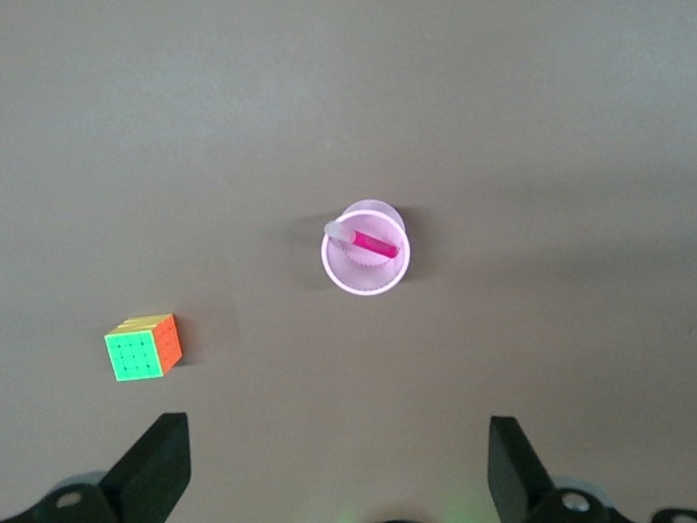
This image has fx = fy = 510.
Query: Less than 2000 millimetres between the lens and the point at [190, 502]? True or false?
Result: true
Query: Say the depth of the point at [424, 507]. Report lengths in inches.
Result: 27.7 inches
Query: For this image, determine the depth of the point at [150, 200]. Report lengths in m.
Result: 0.629 metres
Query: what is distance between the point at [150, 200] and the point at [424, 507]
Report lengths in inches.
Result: 21.4 inches
